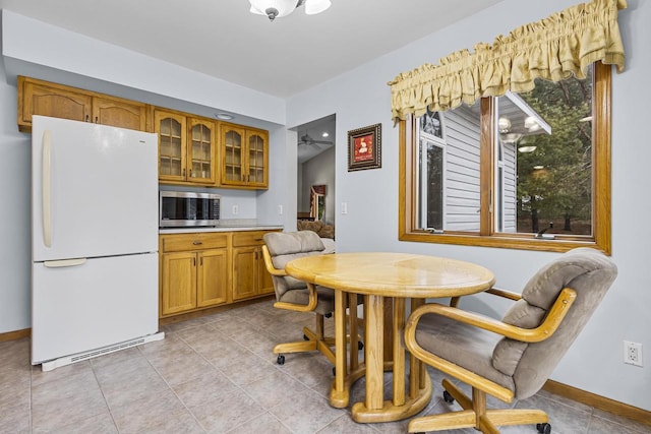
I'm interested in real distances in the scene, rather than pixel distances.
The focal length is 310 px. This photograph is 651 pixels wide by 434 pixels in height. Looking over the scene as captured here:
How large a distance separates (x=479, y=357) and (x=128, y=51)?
3.43m

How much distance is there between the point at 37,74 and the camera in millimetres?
2514

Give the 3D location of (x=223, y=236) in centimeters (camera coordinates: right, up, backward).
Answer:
(-112, -21, -344)

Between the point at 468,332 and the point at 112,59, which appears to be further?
the point at 112,59

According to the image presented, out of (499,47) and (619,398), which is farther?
(499,47)

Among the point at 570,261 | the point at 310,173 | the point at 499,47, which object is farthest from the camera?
the point at 310,173

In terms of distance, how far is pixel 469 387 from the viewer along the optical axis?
79.0 inches

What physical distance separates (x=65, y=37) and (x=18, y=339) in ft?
8.39

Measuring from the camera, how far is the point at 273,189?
4.19 m

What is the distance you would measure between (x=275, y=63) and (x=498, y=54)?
1914mm

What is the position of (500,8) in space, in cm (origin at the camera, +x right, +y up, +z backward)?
(117, 140, -211)

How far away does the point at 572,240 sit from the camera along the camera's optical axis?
187cm

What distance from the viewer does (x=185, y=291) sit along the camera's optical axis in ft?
10.4

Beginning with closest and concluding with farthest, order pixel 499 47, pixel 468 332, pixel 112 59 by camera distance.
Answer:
pixel 468 332 < pixel 499 47 < pixel 112 59

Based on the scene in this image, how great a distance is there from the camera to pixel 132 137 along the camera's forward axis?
2549mm

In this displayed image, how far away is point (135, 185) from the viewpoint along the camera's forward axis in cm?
257

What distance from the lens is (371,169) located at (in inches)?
115

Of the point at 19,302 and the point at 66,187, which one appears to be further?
the point at 19,302

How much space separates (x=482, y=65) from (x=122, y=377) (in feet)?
10.4

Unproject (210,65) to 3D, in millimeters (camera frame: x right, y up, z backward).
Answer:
(-1119, 1469, -3051)

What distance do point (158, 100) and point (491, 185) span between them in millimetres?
3077

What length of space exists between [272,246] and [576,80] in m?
2.29

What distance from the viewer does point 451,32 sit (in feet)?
7.79
